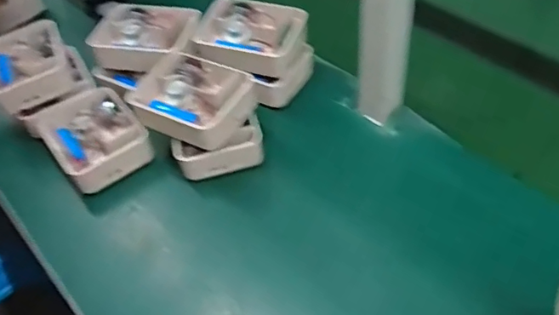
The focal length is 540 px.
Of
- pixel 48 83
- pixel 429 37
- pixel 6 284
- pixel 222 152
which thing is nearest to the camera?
pixel 222 152

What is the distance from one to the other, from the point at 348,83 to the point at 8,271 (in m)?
0.682

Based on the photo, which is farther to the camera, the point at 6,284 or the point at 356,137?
the point at 6,284

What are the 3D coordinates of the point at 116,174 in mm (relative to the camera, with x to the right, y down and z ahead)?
(-197, 20, 661)

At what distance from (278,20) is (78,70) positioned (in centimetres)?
28.9

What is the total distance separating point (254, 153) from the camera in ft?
2.113

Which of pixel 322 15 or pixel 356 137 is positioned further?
pixel 322 15

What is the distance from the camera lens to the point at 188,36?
0.721 meters

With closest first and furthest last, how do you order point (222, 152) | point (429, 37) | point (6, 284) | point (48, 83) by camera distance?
point (222, 152), point (48, 83), point (429, 37), point (6, 284)

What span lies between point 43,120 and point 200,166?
8.96 inches

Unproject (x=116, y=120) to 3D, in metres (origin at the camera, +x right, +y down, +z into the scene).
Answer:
(-0.211, -0.049, 0.710)

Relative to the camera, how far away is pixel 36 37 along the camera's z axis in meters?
0.739

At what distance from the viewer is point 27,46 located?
734 millimetres

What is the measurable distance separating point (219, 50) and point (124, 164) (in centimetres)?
18.6

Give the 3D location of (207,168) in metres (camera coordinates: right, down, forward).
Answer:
(-0.084, 0.012, 0.635)

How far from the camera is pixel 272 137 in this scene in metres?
0.675

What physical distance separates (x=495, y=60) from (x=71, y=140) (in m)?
0.599

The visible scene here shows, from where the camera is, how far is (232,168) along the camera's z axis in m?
0.641

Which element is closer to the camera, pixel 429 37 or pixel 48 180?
pixel 48 180

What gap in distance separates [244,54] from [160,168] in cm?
17.8

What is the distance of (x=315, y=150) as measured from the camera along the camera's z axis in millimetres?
674

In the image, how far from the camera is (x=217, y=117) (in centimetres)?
60.5

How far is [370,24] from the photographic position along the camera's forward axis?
57.9cm
